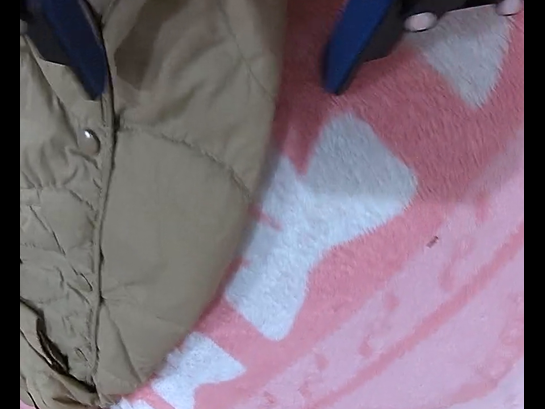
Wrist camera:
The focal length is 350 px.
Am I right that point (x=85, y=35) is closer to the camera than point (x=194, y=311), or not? yep
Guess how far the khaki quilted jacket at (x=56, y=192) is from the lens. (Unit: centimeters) ~15.7 cm
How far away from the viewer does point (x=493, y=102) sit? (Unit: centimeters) ~10.3 cm
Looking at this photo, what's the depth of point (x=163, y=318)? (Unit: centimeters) ~18.7 cm
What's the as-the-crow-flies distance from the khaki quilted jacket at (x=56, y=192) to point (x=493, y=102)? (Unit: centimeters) ~20.2 cm
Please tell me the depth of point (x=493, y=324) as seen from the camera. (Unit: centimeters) ~14.6 cm
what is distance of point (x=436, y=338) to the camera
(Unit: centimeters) ~15.8 cm
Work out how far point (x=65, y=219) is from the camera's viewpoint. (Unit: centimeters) ~16.6 cm
